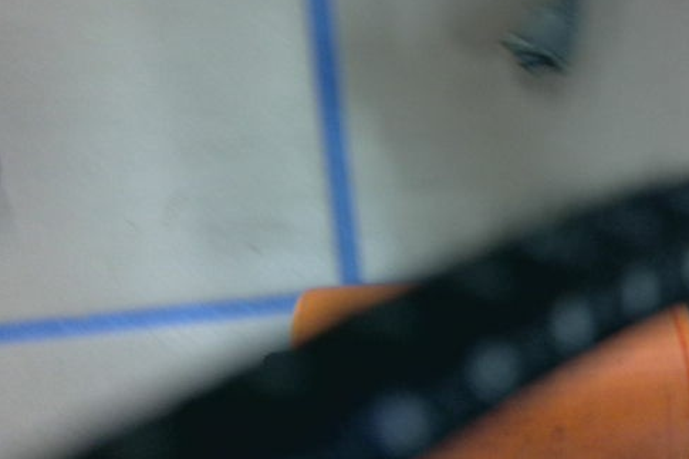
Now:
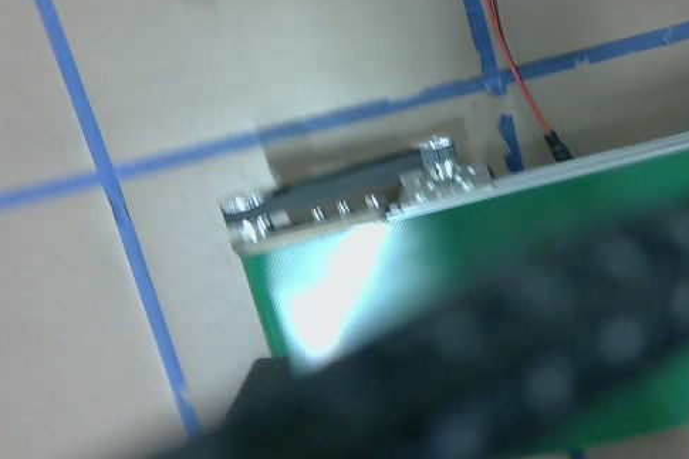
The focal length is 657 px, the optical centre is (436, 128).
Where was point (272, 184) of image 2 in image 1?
hidden
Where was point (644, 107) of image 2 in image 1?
out of view
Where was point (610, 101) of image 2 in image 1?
out of view
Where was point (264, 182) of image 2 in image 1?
hidden
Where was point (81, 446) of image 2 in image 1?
out of view
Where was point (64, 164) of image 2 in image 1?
[260, 295]
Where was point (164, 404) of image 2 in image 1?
out of view
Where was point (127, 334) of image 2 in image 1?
out of view
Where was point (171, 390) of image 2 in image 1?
out of view
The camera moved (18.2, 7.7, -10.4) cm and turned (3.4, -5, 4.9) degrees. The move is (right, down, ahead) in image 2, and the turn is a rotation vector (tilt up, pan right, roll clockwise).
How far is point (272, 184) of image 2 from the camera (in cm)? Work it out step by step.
Same point in image 1: hidden, so can't triangulate
Estimated depth ≈ 40.5 cm
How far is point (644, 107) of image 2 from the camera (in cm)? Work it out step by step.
Same point in image 1: out of view, so can't triangulate
Estimated depth ≈ 39.8 cm
